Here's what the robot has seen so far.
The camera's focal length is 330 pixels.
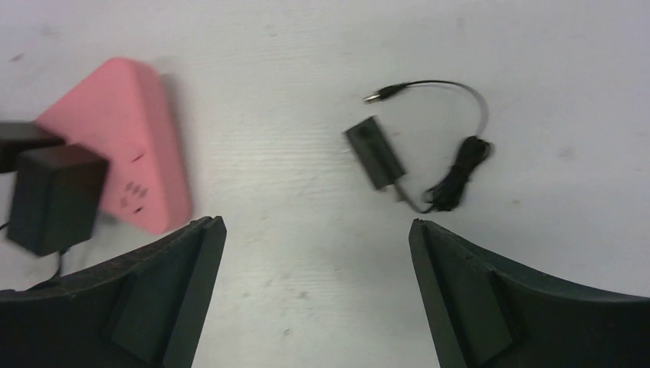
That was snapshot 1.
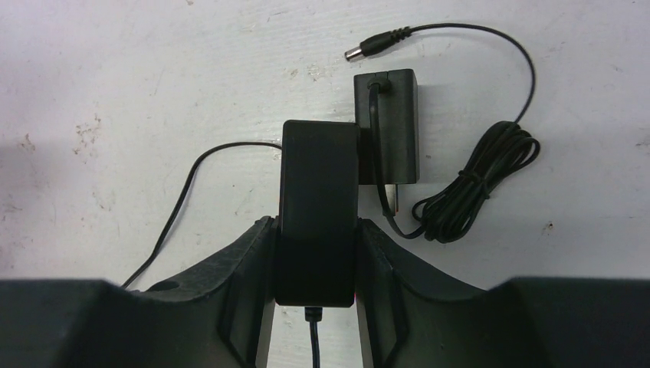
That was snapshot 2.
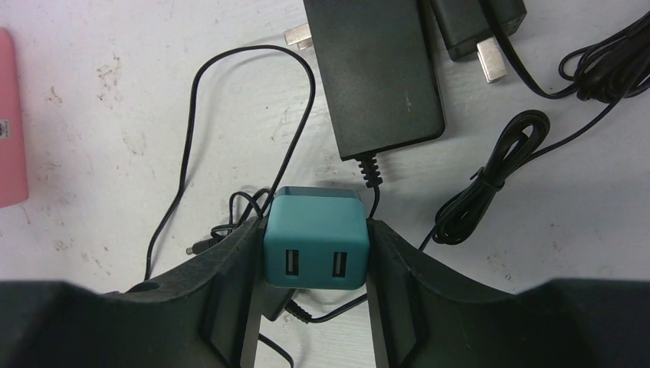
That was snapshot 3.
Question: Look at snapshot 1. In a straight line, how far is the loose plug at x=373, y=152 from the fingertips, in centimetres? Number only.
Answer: 10.1

